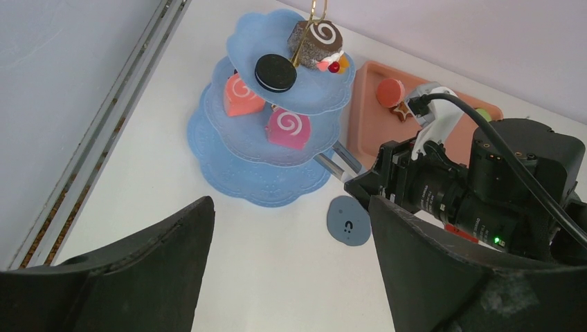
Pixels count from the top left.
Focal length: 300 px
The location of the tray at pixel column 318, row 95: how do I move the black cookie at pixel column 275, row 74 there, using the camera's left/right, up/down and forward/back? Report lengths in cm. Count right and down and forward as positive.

(4.8, 1.8, 1.9)

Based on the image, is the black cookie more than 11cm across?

No.

